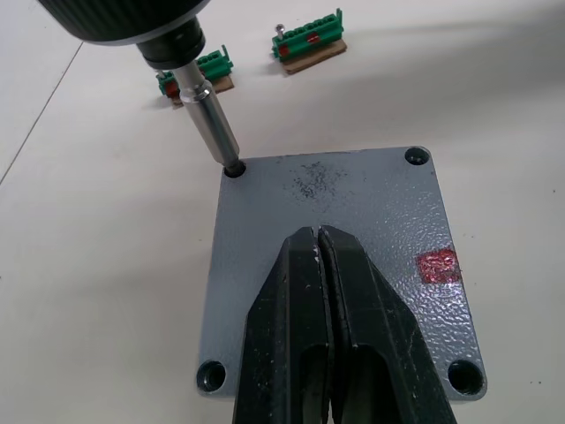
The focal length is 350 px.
Prompt: From the viewpoint of this shot, is point 386,73 under 100 millimetres away? Return a boolean.
Response: false

Prompt: Measure point 386,73 to point 30,326, straight line. Use millimeters. Don't use digits.
Response: two hundred forty-three millimetres

Prompt: Does point 323,91 or the lid seen at 371,212 sit farther from the camera?
Response: point 323,91

Prompt: depth of point 432,273
Use millimeters. Don't use digits.
Response: ninety-six millimetres

Prompt: Depth check: is point 58,248 in front of point 238,279 from the camera's point of view? Return a boolean.
Response: false

Prompt: What is the depth value of point 30,326 (millimeters)? Don't use digits.
Response: one hundred sixty-six millimetres

